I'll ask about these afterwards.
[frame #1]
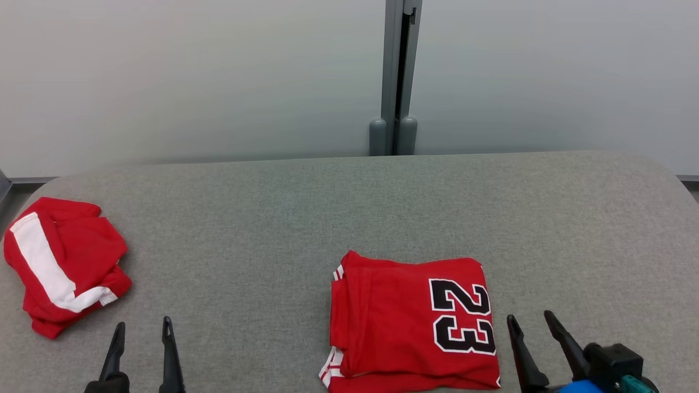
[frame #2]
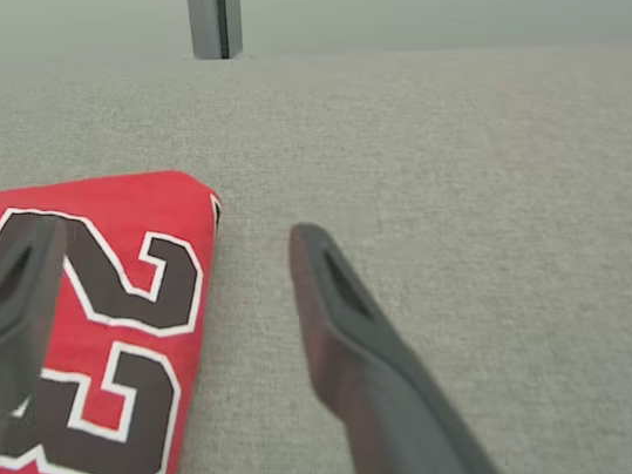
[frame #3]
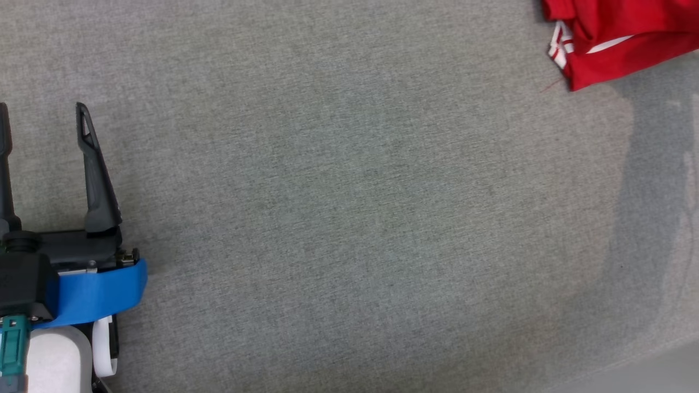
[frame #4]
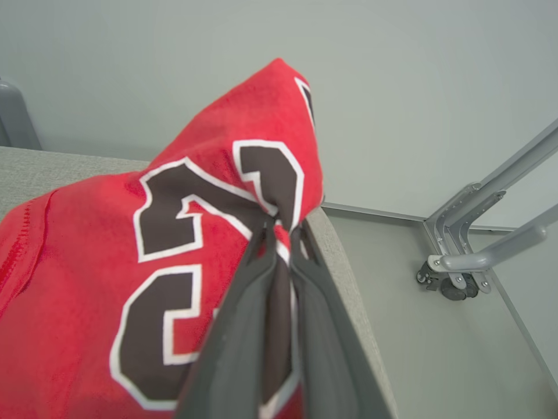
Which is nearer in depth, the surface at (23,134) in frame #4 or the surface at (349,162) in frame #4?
The surface at (23,134) in frame #4
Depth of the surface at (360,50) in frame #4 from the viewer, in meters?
Roughly 0.437 metres
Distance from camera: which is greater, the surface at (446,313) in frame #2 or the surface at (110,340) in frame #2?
The surface at (446,313) in frame #2
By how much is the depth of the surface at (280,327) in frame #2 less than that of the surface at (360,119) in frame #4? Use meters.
0.324 metres
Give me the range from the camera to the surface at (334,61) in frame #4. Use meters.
Roughly 0.447 metres
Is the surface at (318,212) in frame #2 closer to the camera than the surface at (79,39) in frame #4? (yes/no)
Yes
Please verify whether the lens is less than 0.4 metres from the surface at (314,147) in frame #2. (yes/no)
Yes
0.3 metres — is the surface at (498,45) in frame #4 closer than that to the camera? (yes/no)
No
